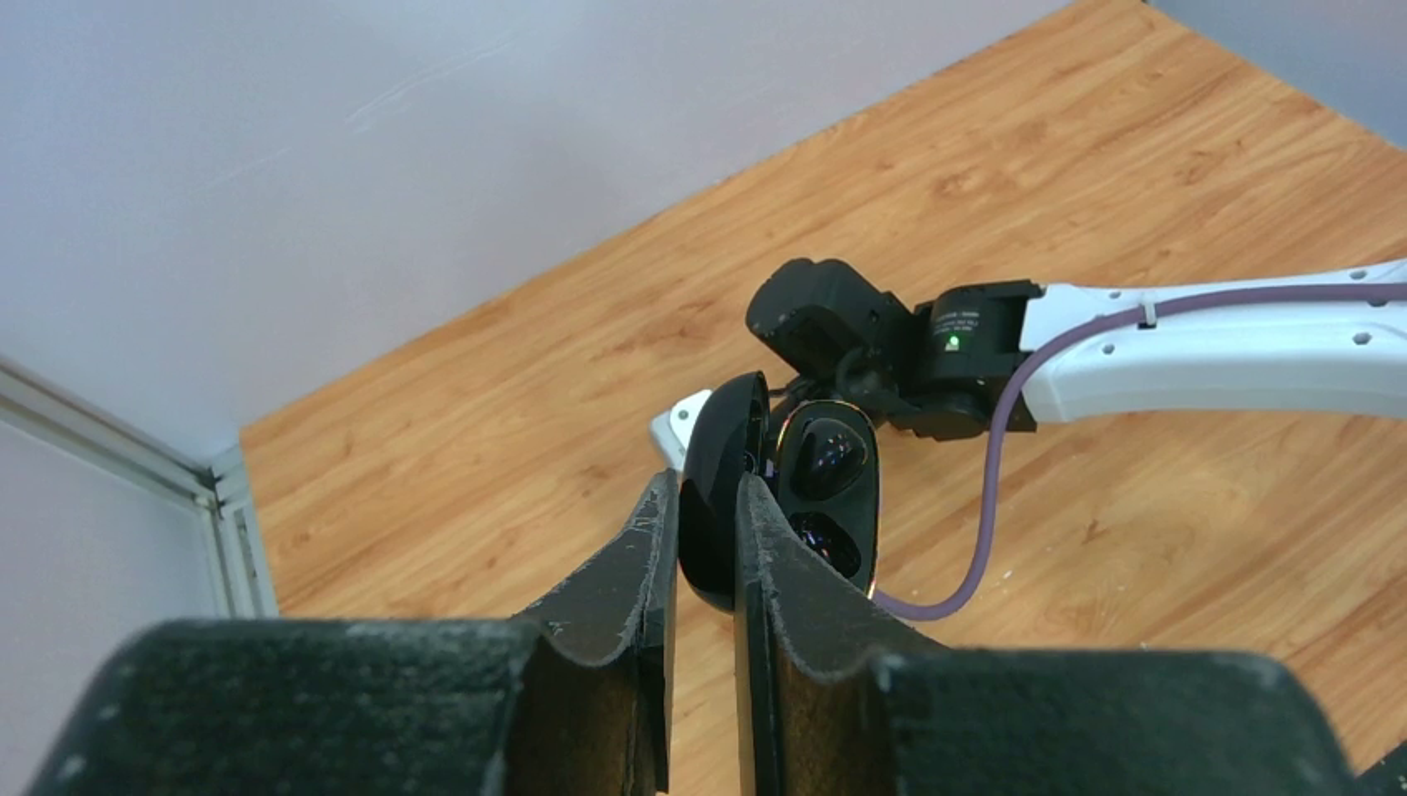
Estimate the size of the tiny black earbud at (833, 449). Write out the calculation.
True span ≈ 1.8 cm
Opposite edges: (819, 500), (841, 422)
Span in the image = √((841 − 819)² + (500 − 422)²) = 81 px
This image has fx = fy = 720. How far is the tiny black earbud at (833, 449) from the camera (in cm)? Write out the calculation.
Distance = focal length × true span / span in the image = 720 × 1.8 / 81 = 16.0 cm
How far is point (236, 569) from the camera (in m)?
0.654
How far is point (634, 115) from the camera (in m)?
0.664
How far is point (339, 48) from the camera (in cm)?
50.2
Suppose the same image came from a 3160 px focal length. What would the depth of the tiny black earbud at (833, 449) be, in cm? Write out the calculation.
Distance = focal length × true span / span in the image = 3160 × 1.8 / 81 = 70.2 cm
